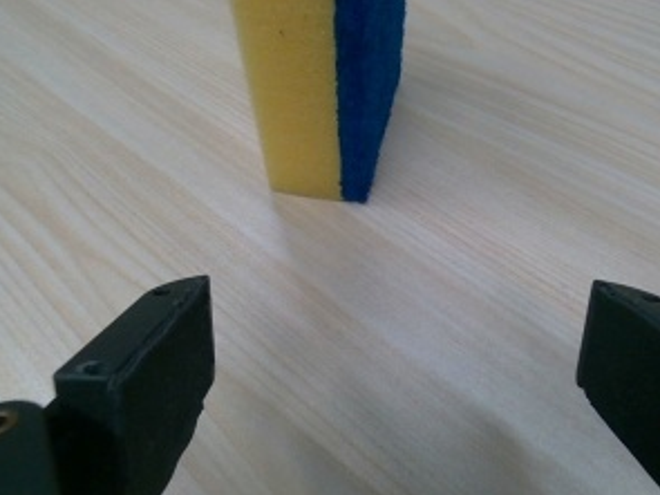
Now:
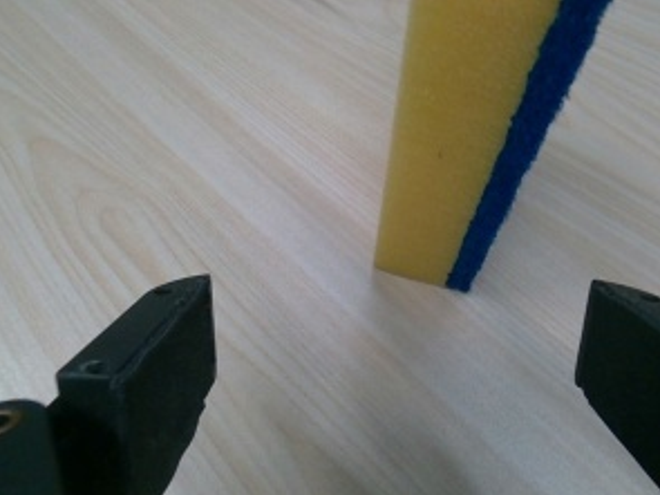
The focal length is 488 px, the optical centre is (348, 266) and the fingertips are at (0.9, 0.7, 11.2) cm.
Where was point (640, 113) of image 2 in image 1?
[543, 28]
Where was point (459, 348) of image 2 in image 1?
[372, 265]
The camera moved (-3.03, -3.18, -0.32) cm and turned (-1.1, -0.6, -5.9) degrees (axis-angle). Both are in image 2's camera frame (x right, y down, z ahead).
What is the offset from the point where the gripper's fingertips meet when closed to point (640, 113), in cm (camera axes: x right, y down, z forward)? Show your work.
In image 1: (543, 28)
Lens distortion: small
Corrected for the turn = (543, 28) rotated by (1.1, 0.6, 5.9) degrees = (575, 37)
Parallax in y = 37 - 113 = -76 px
Pixels from centre = 37 - 266 = -229 px
Depth = (focal length × move down - pixels from centre × move ahead) / parallax = (488 × (-3.18) - (-229) × (-0.32)) / (-76) = (-1551.84 - 73.28) / (-76) = -1625.12 / (-76) = 21.4 cm
Right of the camera ≈ 13.0 cm
Down from the camera ≈ -6.7 cm
Offset = (right, down, depth) - fingertips = (13.0, -6.7, 21.4) - (0.9, 0.7, 11.2) = (12.1, -7.4, 10.2) cm
Is that point where the fingertips would close? no
